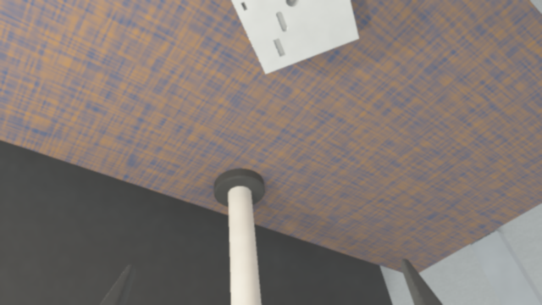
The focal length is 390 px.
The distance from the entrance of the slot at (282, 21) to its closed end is 0.5 centimeters.
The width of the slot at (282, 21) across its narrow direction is 0.7 centimeters.
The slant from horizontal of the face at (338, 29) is 0°.
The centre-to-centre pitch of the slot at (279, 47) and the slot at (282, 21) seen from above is 3.2 centimeters.
